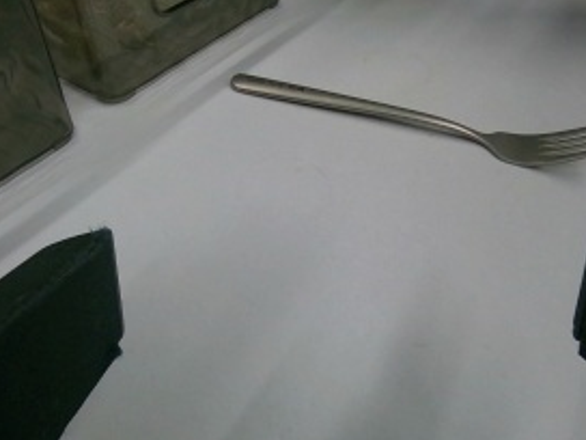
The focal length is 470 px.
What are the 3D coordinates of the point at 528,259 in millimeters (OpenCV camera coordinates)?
(94, 16, 184)

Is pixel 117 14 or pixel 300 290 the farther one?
pixel 117 14

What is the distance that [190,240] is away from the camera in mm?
178

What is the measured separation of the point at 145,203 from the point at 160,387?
0.248ft

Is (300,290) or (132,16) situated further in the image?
(132,16)

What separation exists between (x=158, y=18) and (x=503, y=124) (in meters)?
0.182

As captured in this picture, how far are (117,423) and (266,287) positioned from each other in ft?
0.203

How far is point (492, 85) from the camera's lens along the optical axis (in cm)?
26.7

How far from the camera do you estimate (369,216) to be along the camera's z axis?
0.192 metres

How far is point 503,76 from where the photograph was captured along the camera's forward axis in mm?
274

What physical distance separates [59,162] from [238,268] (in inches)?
3.67

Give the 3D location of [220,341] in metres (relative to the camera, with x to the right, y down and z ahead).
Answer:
(-0.023, 0.039, 0.152)

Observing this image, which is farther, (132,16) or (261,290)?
(132,16)

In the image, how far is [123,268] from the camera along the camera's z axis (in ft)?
0.549

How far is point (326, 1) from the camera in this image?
32.1 cm

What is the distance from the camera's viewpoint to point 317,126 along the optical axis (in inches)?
8.99

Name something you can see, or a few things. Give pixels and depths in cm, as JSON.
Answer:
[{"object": "fork", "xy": [444, 126], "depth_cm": 23.0}]

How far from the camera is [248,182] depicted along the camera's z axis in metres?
0.200
